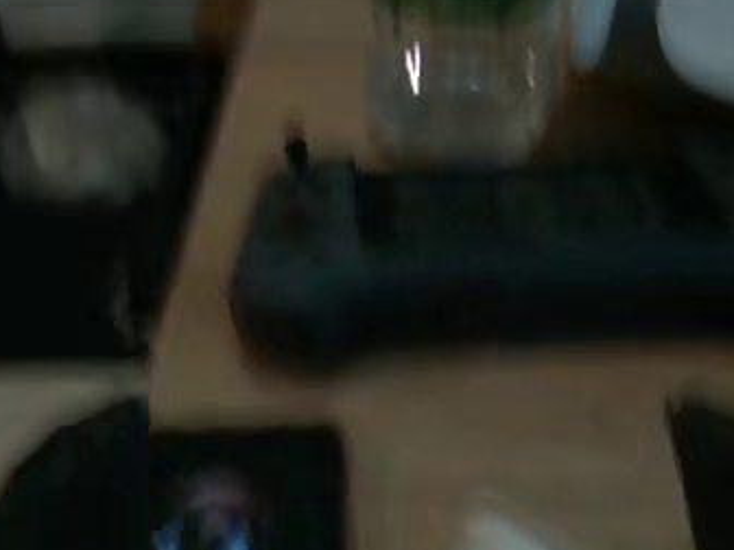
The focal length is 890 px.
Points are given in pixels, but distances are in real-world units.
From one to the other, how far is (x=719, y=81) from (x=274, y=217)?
0.17 metres

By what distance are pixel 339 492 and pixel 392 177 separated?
0.12m

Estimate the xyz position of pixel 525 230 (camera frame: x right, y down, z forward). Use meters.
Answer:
(0.051, -0.014, 0.284)

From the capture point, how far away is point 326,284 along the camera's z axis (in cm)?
26.2

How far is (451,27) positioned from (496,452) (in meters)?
0.16

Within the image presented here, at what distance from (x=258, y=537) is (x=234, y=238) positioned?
132 mm

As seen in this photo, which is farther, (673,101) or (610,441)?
(673,101)

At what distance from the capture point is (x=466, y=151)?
1.191 ft

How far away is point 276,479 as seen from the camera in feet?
0.78

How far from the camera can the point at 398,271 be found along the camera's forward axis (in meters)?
0.27

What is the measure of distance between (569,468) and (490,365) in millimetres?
45

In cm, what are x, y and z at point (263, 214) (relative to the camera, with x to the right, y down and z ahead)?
(-3.4, -1.9, 29.0)

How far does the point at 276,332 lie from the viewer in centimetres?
26.2

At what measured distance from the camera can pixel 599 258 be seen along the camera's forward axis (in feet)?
0.90

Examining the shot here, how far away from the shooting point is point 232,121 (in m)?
0.39

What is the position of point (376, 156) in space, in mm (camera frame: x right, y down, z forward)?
(4, -49, 368)

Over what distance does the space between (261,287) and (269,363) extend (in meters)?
0.03

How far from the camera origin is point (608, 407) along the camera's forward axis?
0.888 feet

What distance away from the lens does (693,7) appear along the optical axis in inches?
18.46
